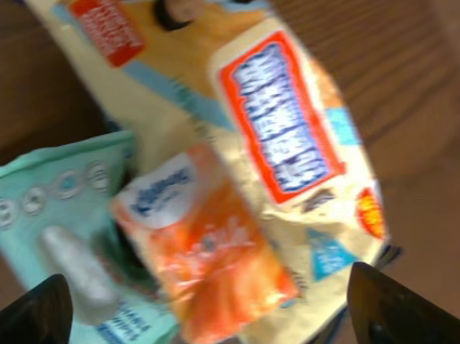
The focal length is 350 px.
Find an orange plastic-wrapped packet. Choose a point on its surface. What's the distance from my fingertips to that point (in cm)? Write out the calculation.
Where the fingertips would meet: at (200, 301), depth ≈ 9.5 cm
Orange plastic-wrapped packet: at (184, 215), depth ≈ 13.7 cm
Forward = object depth − fingertip depth = 13.7 − 9.5 = 4.2 cm
Right of the fingertips ≈ -0.6 cm
Down from the fingertips ≈ -1.8 cm
Straight-line distance = √(forward² + right² + down²) = √(4.2² + (-0.6)² + (-1.8)²) = 4.6 cm
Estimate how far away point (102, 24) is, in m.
0.135
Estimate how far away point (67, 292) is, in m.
0.086
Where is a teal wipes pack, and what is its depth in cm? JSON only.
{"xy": [37, 199], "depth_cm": 14.6}
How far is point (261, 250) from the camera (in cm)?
13.6
